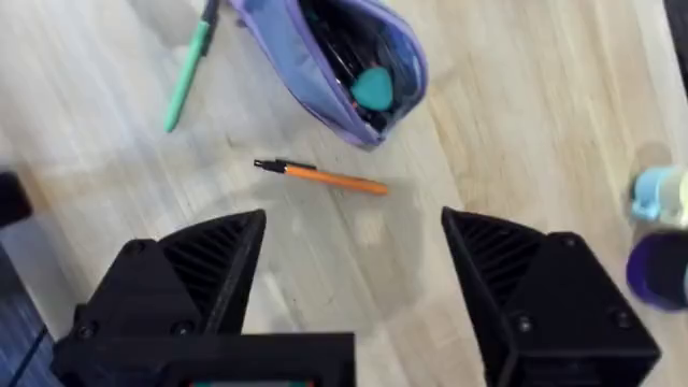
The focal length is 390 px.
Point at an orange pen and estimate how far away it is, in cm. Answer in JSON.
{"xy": [321, 176], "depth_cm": 41.2}
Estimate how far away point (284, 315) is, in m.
0.429
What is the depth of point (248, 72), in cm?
40.1
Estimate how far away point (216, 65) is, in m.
0.396
